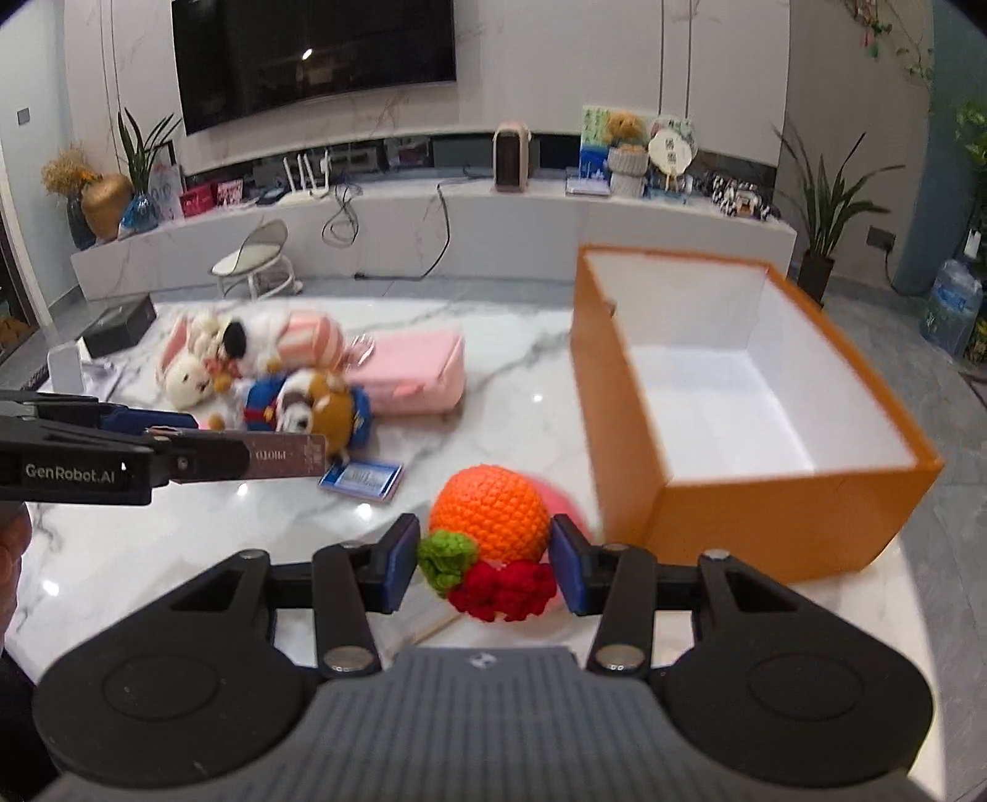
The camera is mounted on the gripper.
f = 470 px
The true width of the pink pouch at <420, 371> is 10.6 centimetres.
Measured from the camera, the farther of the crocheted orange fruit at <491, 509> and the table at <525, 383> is the table.
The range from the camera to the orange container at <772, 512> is 20.5 centimetres.
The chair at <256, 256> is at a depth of 140.5 centimetres.
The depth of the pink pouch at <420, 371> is 38.3 centimetres.
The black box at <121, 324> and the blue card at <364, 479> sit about 52.9 centimetres from each other.
